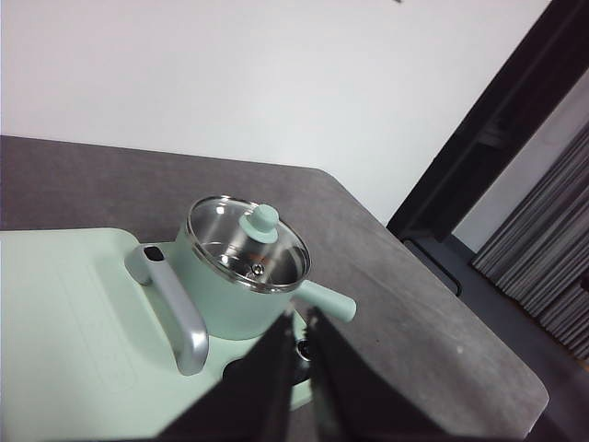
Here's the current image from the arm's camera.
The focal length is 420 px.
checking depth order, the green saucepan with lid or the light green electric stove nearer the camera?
The light green electric stove

